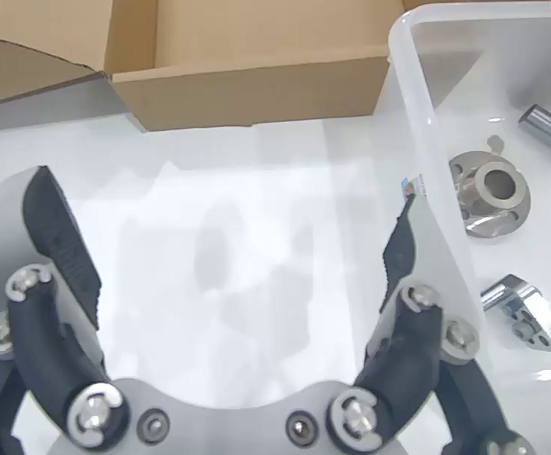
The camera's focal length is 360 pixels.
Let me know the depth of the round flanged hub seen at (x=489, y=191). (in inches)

about 9.4 inches

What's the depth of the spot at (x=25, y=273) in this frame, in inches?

about 3.1 inches

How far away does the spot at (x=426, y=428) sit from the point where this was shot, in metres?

about 0.214 metres

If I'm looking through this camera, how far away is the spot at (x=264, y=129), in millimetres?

about 240 millimetres

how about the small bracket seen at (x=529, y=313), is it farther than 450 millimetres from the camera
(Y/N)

N

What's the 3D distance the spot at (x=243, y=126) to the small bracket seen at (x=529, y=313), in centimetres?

about 19.7 centimetres

